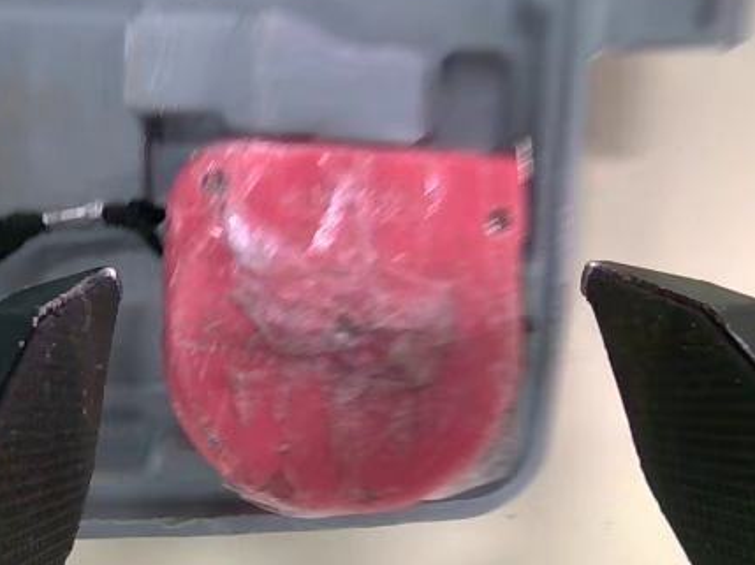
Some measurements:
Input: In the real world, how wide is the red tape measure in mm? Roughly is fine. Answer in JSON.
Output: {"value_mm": 57}
